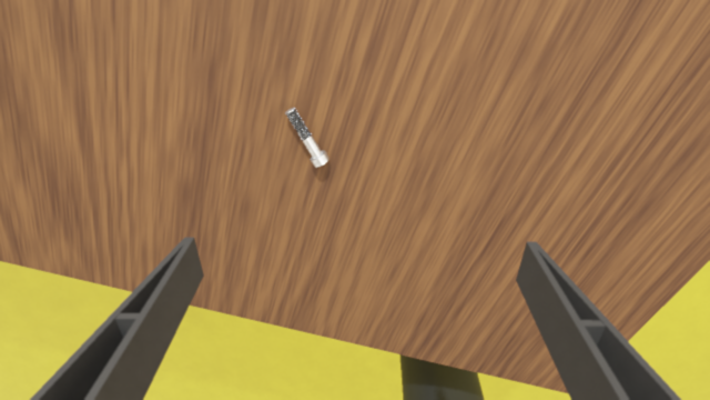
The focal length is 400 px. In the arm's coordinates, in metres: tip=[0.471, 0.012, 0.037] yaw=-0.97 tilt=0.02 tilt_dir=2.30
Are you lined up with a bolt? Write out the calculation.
Bolt: pixel (307, 139)
Spot straight below the gripper: (363, 129)
Offset right in the image ≈ -0.029 m
Offset up in the image ≈ -0.003 m
Image right, in the arm's axes = (cos(yaw), sin(yaw)) = (cos(-0.97), sin(-0.97)) = (0.565, -0.825)
Image up, in the arm's axes = (-sin(yaw), cos(yaw)) = (0.825, 0.565)
Move = offset right × image right + offset up × image up = -0.029 × (0.565, -0.825) + (-0.003) × (0.825, 0.565) = (-0.019, 0.022) m
New position = tip + move = (0.471, 0.012) + (-0.019, 0.022) = (0.452, 0.034) m
Distance to move = √((-0.019)² + 0.022²) = 0.029 m
Lined up (within 0.02 m)? 0.029 ≥ 0.02, so no
